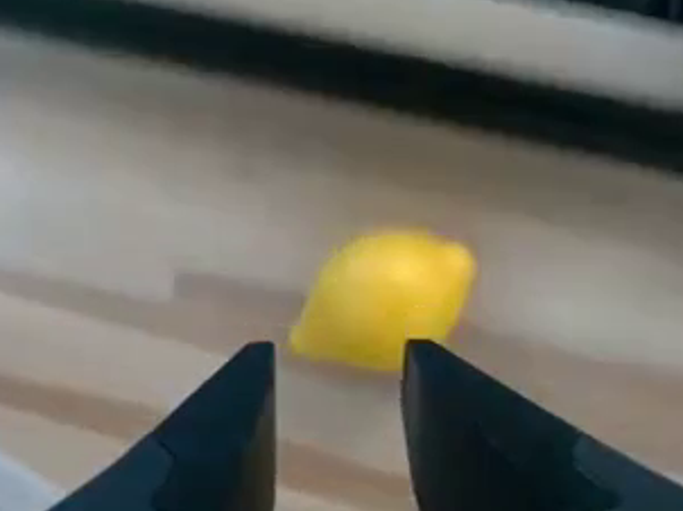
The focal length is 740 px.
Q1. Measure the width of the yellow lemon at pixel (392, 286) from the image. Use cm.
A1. 4.5 cm

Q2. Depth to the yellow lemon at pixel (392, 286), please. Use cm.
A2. 22.5 cm

